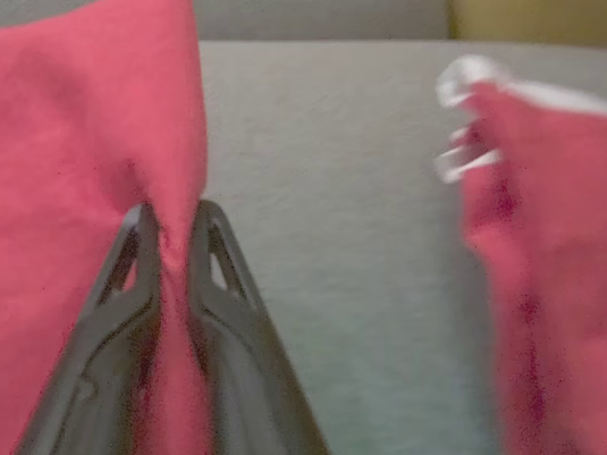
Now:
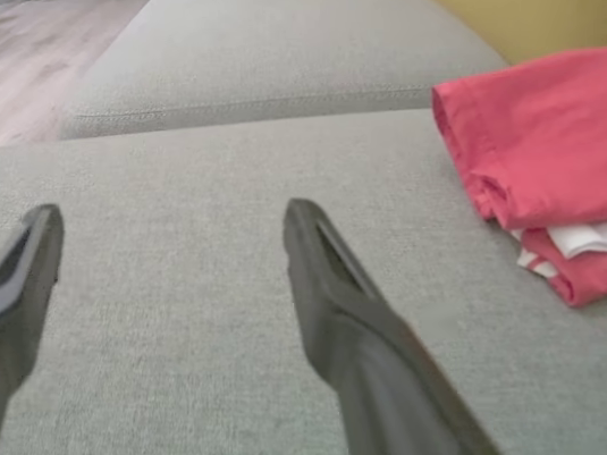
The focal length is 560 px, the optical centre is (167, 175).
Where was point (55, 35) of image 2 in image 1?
out of view
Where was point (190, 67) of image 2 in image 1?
out of view
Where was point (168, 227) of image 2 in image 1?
out of view
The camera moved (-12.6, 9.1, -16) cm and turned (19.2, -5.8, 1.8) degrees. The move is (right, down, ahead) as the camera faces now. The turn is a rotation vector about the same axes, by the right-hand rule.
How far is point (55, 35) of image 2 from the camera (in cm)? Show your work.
Match in image 1: out of view, so can't triangulate
Depth: about 265.2 cm
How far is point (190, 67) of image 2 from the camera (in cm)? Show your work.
Match in image 1: out of view, so can't triangulate
Depth: about 69.2 cm
